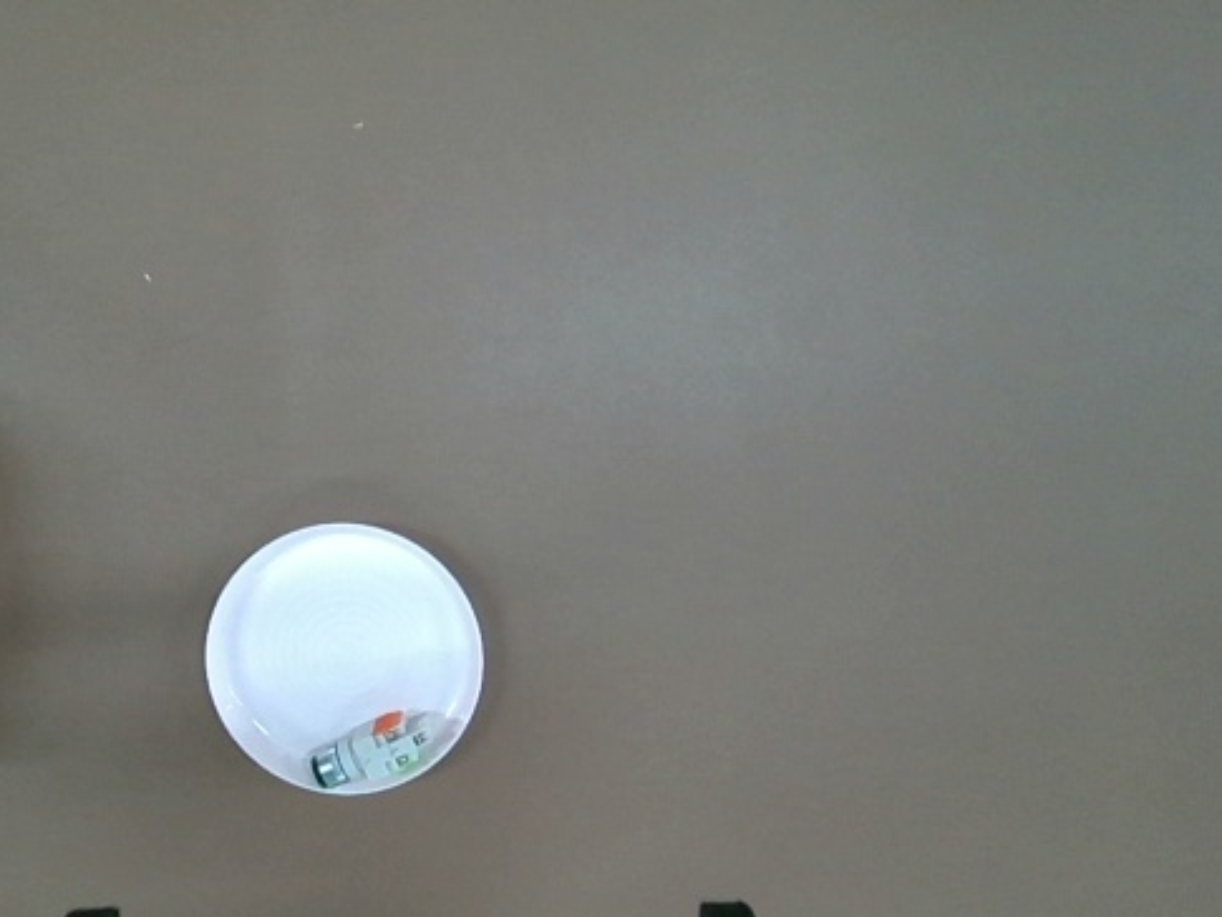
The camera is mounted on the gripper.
sensor-to-pink plate distance - 0.655 metres.
width across the pink plate - 0.184 metres.
